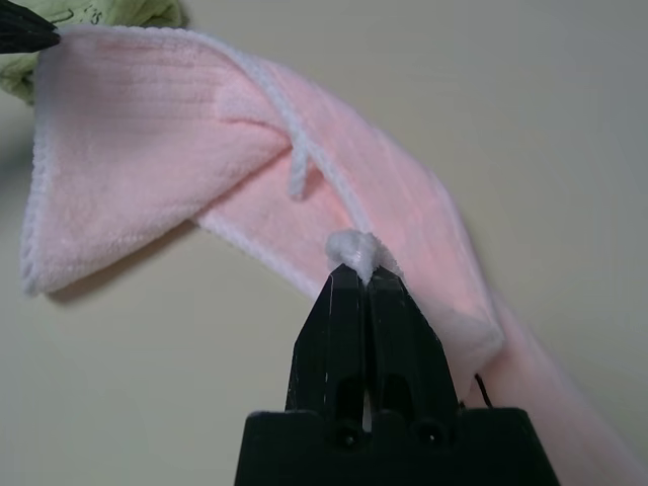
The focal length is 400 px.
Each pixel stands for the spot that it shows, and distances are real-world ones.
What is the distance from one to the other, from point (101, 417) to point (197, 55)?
7.94 inches

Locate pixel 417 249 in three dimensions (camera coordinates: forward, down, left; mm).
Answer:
(187, 2, -48)

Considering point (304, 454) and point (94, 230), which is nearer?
point (304, 454)

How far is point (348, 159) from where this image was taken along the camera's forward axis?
20.1cm

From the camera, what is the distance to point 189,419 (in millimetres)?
192

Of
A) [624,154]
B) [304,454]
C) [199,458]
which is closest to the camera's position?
[304,454]

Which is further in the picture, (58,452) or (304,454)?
(58,452)

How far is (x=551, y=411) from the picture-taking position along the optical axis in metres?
0.166

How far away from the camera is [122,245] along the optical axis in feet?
0.691

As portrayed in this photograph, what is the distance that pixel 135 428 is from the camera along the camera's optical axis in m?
0.189

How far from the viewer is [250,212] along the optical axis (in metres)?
0.217

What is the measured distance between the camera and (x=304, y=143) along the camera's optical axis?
20.6 centimetres

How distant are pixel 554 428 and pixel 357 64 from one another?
0.899 feet

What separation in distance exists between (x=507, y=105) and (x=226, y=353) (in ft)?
0.808

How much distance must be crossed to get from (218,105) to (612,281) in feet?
0.783

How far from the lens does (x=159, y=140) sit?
231 millimetres

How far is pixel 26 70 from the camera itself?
0.312 metres

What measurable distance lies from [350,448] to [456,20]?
1.175ft

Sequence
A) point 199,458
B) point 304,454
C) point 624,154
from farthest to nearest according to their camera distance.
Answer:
point 624,154
point 199,458
point 304,454

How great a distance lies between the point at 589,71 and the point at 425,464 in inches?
12.78

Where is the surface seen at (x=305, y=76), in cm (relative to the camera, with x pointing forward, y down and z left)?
(31.5, -13.3, 0.8)

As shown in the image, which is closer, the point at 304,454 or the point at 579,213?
the point at 304,454

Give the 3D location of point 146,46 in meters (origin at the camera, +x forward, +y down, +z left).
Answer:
(0.224, -0.113, 0.096)
